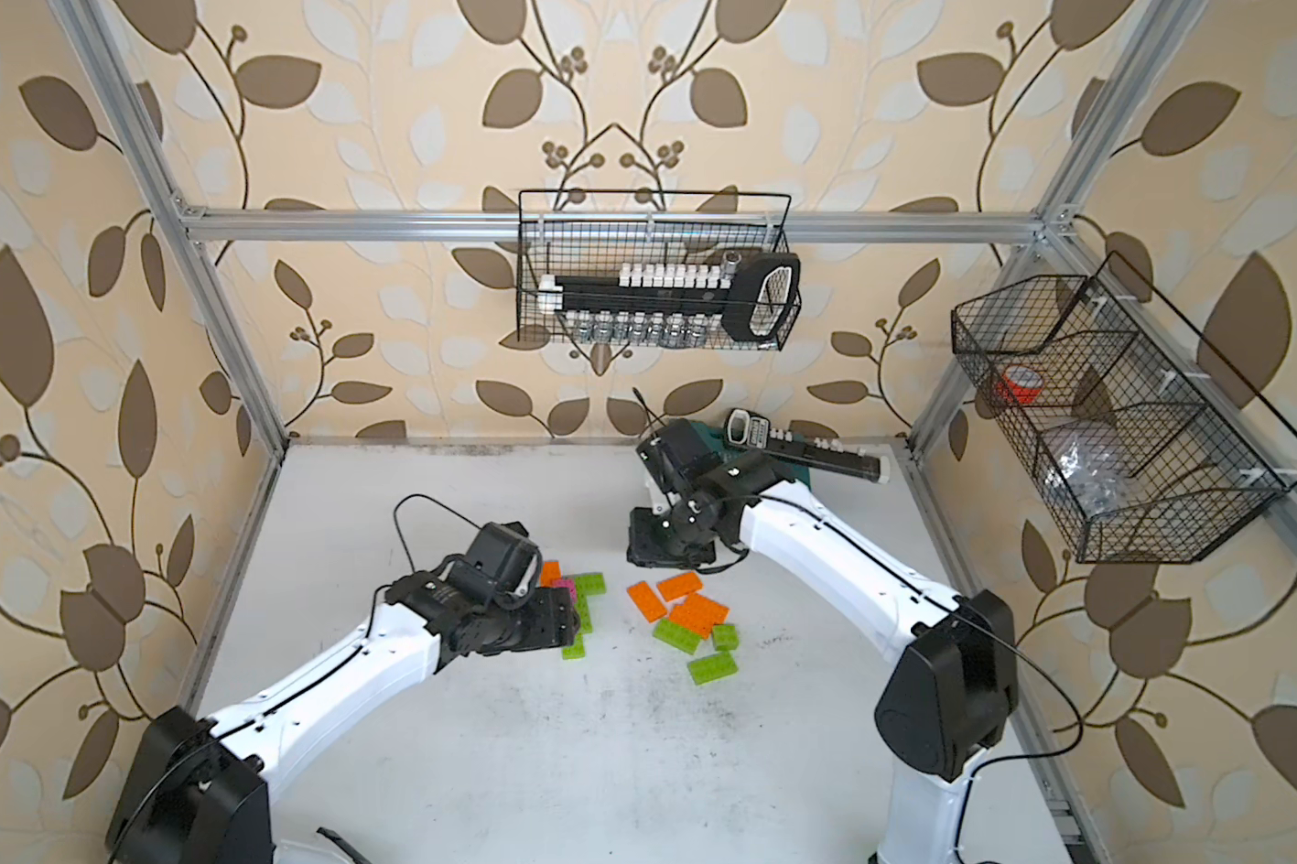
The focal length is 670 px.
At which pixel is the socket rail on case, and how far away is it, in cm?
(743, 428), 116.1 cm
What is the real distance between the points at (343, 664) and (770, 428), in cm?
87.5
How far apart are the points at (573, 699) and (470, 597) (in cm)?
34.6
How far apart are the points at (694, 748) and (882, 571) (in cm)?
44.3
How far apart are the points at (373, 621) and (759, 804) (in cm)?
56.0
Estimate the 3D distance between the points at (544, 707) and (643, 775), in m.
0.157
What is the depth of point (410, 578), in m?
0.609
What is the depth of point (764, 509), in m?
0.596
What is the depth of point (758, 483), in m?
0.617
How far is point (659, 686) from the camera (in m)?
0.935
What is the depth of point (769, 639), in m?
0.980
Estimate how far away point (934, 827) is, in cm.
57.9
